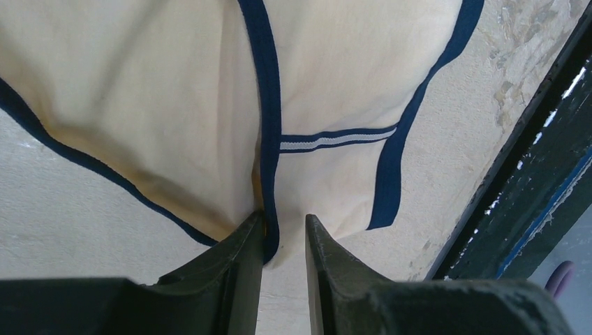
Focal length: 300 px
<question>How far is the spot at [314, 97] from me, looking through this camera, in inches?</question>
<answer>5.3 inches</answer>
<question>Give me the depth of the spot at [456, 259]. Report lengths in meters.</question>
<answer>0.243 meters</answer>
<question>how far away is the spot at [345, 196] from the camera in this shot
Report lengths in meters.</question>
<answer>0.171 meters</answer>
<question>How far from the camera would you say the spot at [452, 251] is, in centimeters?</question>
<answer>23.9 centimeters</answer>
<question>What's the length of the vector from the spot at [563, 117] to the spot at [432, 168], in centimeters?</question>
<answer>9.5 centimeters</answer>
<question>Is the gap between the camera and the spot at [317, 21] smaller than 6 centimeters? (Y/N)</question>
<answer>N</answer>
